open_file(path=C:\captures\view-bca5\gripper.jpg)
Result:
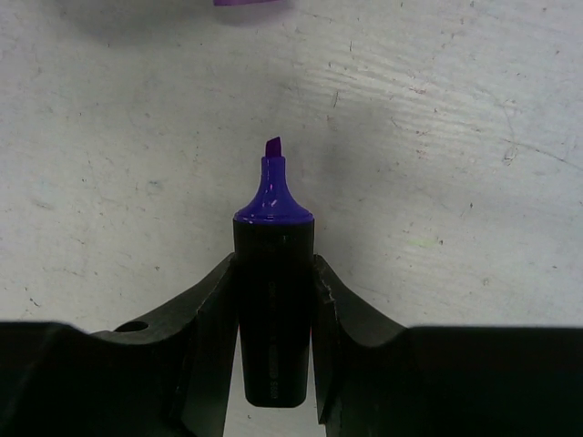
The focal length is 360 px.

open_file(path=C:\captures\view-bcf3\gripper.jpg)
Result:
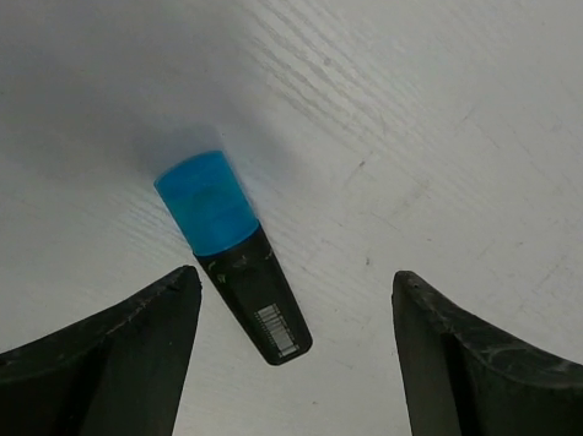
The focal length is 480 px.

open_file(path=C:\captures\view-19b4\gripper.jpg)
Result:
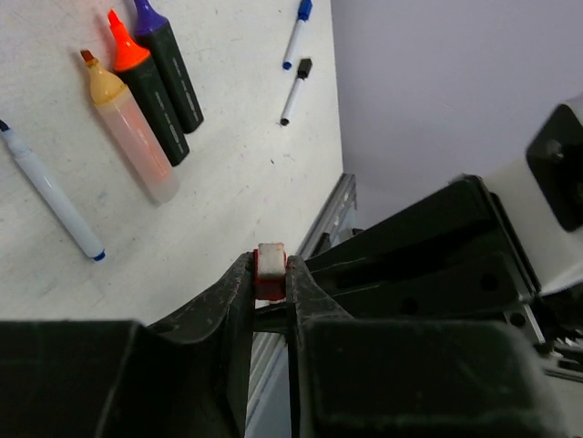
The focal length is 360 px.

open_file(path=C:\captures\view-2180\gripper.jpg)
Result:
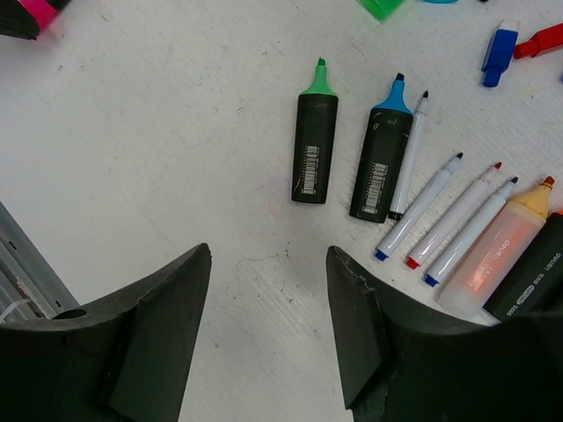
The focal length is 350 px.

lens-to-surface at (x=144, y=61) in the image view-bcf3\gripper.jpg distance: 16 cm
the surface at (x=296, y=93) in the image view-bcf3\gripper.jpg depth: 17 cm
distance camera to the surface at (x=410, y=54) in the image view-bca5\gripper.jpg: 13 cm
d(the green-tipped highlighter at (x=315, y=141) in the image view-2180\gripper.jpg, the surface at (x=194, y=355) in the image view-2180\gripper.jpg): 18 cm
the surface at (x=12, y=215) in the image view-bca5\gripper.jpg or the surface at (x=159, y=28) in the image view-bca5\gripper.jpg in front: the surface at (x=159, y=28) in the image view-bca5\gripper.jpg
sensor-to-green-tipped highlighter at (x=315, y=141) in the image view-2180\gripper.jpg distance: 23 cm
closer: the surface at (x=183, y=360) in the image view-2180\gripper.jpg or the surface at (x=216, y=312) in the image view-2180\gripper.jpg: the surface at (x=183, y=360) in the image view-2180\gripper.jpg
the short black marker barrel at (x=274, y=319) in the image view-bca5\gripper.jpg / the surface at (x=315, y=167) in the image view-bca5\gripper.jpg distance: 6 cm
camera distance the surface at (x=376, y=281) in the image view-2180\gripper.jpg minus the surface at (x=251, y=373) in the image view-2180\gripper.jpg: -15 cm
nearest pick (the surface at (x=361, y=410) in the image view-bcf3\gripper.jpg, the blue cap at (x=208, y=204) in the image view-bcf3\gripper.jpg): the blue cap at (x=208, y=204) in the image view-bcf3\gripper.jpg
